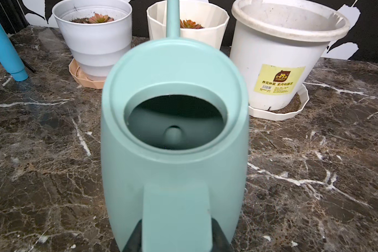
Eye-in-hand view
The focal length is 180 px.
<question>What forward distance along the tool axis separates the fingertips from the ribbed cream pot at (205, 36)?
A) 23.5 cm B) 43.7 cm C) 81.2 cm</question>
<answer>A) 23.5 cm</answer>
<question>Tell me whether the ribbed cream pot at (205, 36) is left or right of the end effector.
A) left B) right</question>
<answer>B) right</answer>
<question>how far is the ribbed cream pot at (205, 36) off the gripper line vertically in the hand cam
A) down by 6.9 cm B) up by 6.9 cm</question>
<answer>B) up by 6.9 cm</answer>
